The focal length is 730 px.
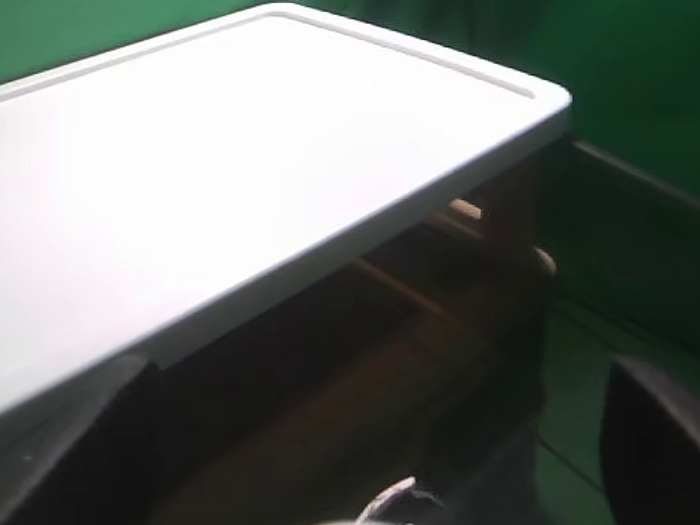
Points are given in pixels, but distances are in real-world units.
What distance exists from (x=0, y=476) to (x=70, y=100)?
34.7 cm

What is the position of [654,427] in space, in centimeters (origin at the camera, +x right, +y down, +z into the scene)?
(3.9, 2.1, 9.4)

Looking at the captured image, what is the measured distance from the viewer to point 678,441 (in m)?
0.091

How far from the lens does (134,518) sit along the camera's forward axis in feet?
0.318

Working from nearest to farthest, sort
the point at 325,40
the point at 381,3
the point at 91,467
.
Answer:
the point at 91,467 < the point at 325,40 < the point at 381,3

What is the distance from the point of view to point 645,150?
0.516m

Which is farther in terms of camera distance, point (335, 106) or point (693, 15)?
point (693, 15)

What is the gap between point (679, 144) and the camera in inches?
19.63

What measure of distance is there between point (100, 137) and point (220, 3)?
0.497 ft

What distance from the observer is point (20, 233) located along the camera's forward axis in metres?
0.304

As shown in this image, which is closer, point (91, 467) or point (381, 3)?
point (91, 467)

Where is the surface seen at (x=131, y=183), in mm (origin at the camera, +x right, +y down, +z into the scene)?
(-97, -35, 325)

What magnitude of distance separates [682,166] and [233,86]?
320 millimetres

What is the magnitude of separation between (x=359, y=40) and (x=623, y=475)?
0.368m

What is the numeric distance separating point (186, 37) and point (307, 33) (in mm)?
73

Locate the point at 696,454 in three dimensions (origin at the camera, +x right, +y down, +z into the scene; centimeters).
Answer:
(4.1, 2.3, 8.7)

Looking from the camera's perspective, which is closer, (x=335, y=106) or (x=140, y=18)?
(x=335, y=106)

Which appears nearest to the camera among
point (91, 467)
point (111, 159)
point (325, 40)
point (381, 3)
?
point (91, 467)

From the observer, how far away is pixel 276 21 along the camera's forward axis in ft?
1.509

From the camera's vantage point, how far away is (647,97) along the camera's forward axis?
19.46 inches

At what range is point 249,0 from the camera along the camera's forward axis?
473 millimetres

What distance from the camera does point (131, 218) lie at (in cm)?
30.4

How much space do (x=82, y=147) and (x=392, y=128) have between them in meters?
0.149
